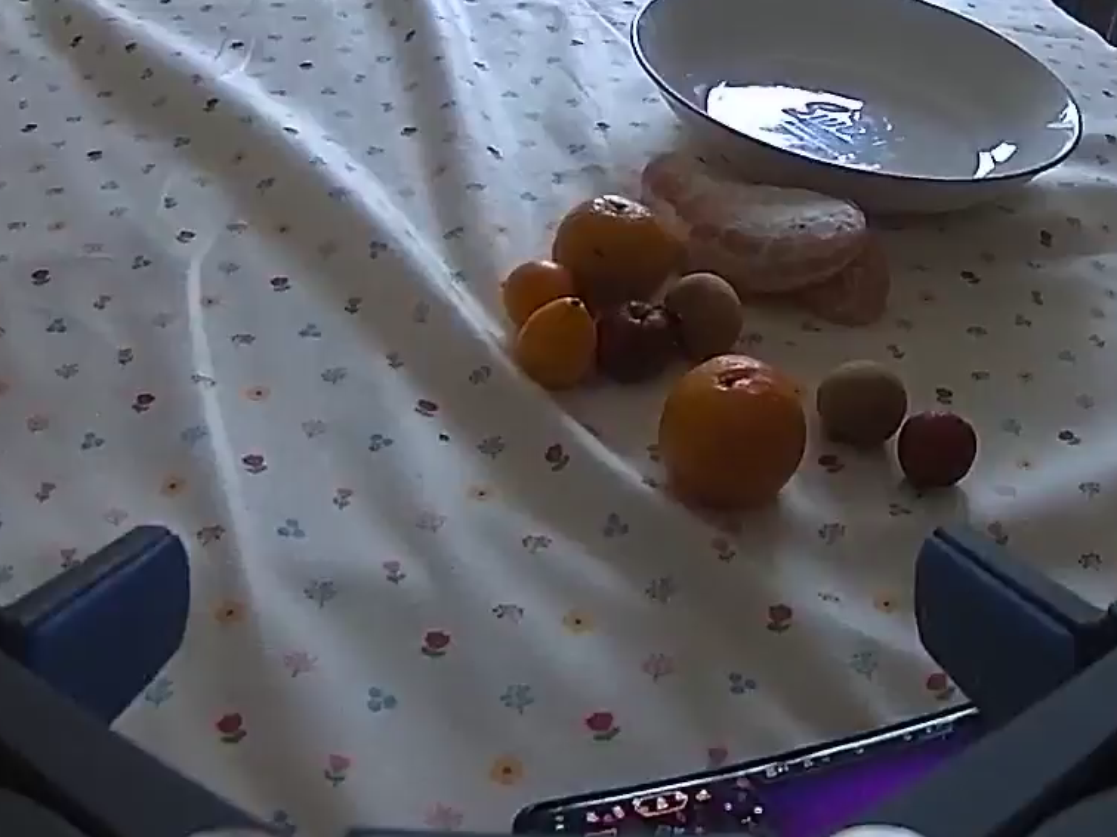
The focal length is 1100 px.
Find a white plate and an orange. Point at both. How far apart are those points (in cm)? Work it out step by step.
White plate: pixel (878, 98), depth ≈ 51.7 cm
Orange: pixel (737, 419), depth ≈ 29.8 cm
Difference across the image ≈ 16.5 cm
Depth difference = 51.7 - 29.8 = 21.9 cm
Straight-line distance = √(difference across the image² + depth difference²) = √(16.5² + 21.9²) = 27.4 cm
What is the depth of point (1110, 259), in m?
0.431
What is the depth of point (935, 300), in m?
0.395
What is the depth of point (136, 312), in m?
0.356
